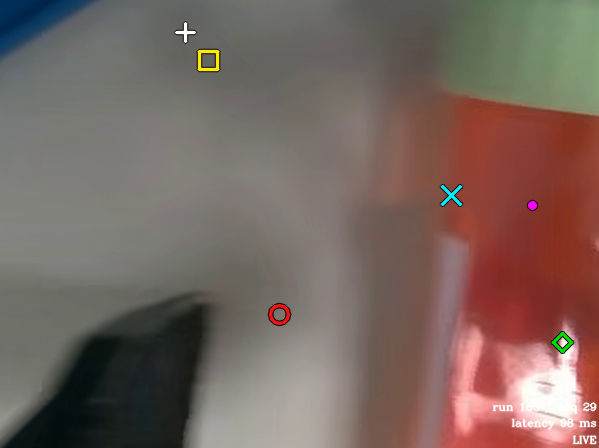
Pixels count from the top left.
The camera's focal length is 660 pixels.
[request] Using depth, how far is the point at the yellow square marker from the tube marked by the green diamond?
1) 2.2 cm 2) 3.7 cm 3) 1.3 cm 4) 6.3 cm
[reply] 4
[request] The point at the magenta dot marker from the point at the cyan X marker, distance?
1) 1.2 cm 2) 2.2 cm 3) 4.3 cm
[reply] 1
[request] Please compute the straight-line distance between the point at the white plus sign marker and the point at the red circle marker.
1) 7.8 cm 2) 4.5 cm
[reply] 2
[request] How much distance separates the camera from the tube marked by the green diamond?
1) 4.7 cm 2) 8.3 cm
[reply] 2
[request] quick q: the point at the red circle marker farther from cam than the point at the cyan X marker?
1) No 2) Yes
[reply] 2
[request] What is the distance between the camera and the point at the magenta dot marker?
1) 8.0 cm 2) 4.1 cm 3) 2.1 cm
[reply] 1
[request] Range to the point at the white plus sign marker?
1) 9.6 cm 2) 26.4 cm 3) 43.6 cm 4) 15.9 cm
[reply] 1
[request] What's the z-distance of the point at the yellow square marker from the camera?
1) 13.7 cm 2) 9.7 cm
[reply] 2
